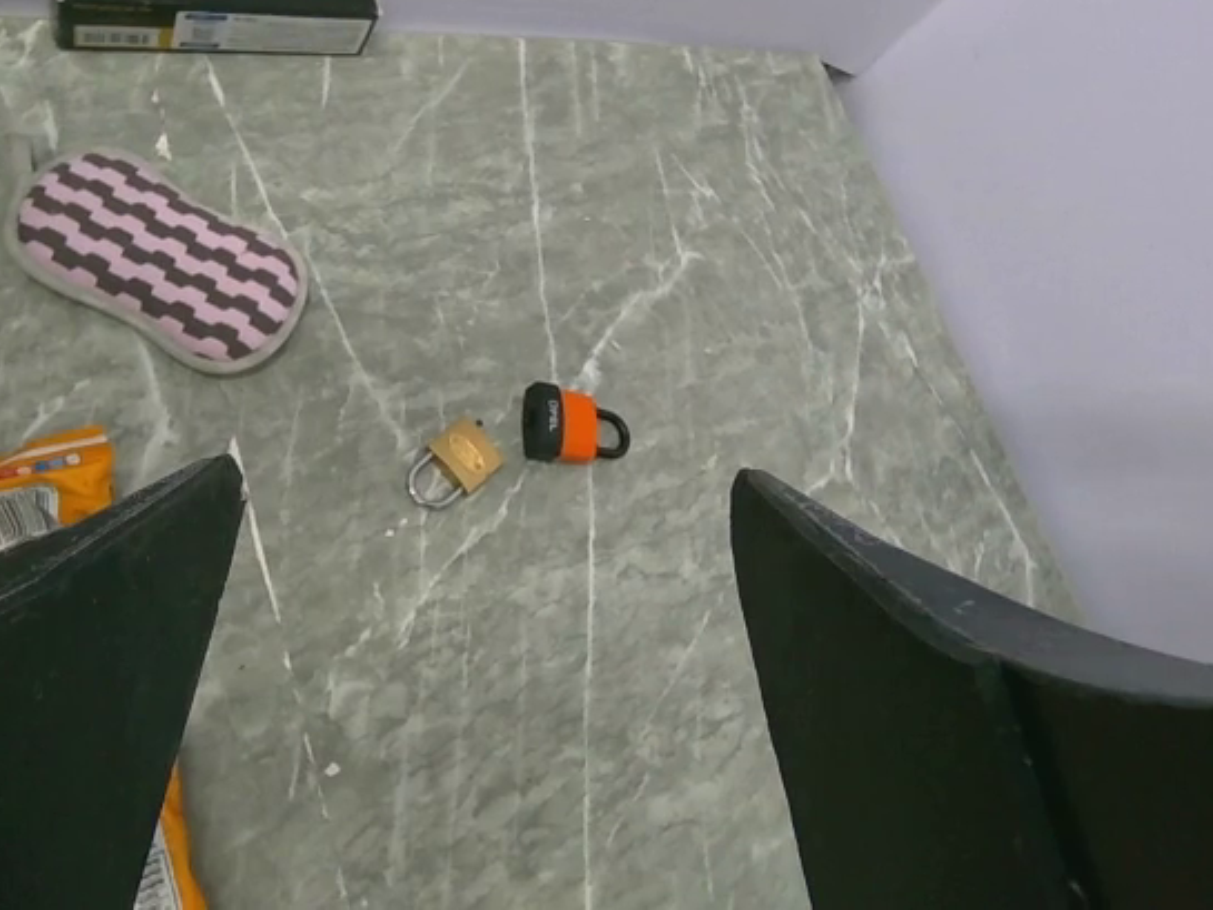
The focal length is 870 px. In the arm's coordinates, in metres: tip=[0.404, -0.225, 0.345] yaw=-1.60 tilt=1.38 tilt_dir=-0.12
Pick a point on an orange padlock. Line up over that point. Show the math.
Orange padlock: pixel (557, 419)
Spot straight below the gripper: (223, 700)
Gap right in the picture ~ 0.163 m
Gap up in the picture ~ 0.167 m
Picture right, in the arm's axes = (cos(yaw), sin(yaw)) = (cos(-1.60), sin(-1.60)) = (-0.029, -1.000)
Picture up, in the arm's axes = (-sin(yaw), cos(yaw)) = (1.000, -0.029)
Move = gap right * picture right + gap up * picture up = 0.163 * (-0.029, -1.000) + 0.167 * (1.000, -0.029) = (0.162, -0.168) m
New position = tip + move = (0.404, -0.225) + (0.162, -0.168) = (0.566, -0.393) m
Distance to move = sqrt(0.162**2 + (-0.168)**2) = 0.233 m
Lined up before moving (within 0.02 m)? 0.233 >= 0.02, so no
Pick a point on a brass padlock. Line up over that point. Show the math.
Brass padlock: pixel (464, 452)
Spot straight below the gripper: (223, 700)
Gap right in the picture ~ 0.110 m
Gap up in the picture ~ 0.141 m
Picture right, in the arm's axes = (cos(yaw), sin(yaw)) = (cos(-1.60), sin(-1.60)) = (-0.029, -1.000)
Picture up, in the arm's axes = (-sin(yaw), cos(yaw)) = (1.000, -0.029)
Move = gap right * picture right + gap up * picture up = 0.110 * (-0.029, -1.000) + 0.141 * (1.000, -0.029) = (0.138, -0.114) m
New position = tip + move = (0.404, -0.225) + (0.138, -0.114) = (0.542, -0.339) m
Distance to move = sqrt(0.138**2 + (-0.114)**2) = 0.179 m
Lined up before moving (within 0.02 m)? 0.179 >= 0.02, so no
